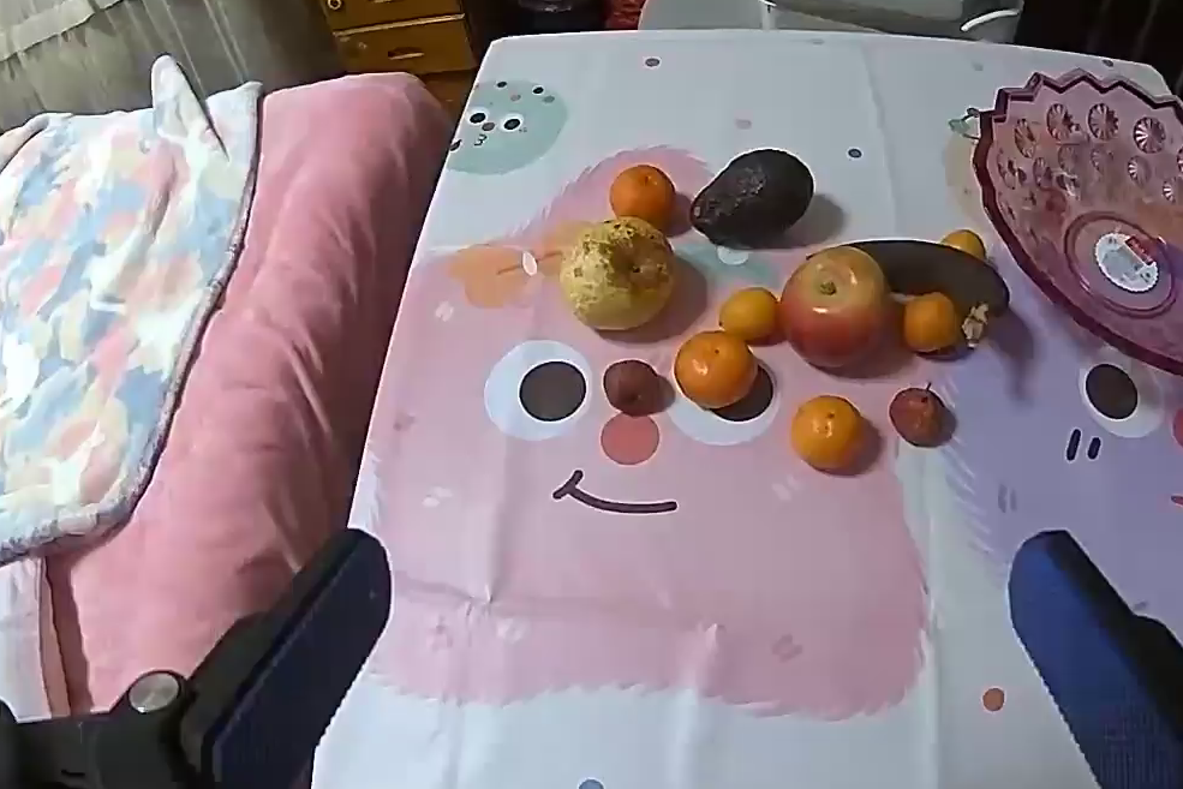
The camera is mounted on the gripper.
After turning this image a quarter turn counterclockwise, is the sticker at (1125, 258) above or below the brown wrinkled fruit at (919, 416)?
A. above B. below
A. above
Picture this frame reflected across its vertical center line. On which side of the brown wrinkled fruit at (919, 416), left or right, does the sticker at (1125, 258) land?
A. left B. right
A. left
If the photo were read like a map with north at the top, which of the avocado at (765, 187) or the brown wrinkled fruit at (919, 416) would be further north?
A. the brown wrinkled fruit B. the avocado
B. the avocado
